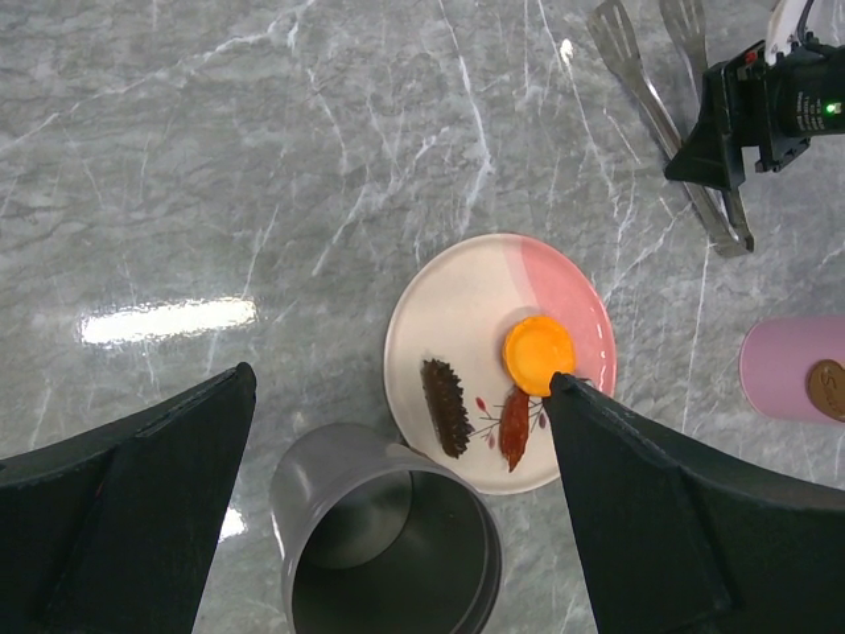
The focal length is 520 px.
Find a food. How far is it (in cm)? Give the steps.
Position in the image: (441, 383)
Opposite edges: (435, 359), (460, 455)
Span in pixels = √((460 - 435)² + (455 - 359)²) = 99 px
True span ≈ 7.4 cm
Distance = focal length × true span / span in pixels = 520 × 7.4 / 99 = 38.9 cm
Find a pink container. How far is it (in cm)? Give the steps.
Position in the image: (782, 349)
Opposite edges: (792, 317), (792, 419)
Span in pixels = 419 - 317 = 102 px
True span ≈ 9.7 cm
Distance = focal length × true span / span in pixels = 520 × 9.7 / 102 = 49.5 cm
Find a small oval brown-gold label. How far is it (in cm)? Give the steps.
Position in the image: (825, 379)
Opposite edges: (825, 359), (825, 414)
Span in pixels = 414 - 359 = 55 px
True span ≈ 4.9 cm
Distance = focal length × true span / span in pixels = 520 × 4.9 / 55 = 46.3 cm
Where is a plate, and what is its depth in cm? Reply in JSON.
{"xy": [494, 280], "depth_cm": 42.5}
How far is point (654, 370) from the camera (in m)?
0.483
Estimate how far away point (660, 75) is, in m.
0.509
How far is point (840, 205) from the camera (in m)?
0.583
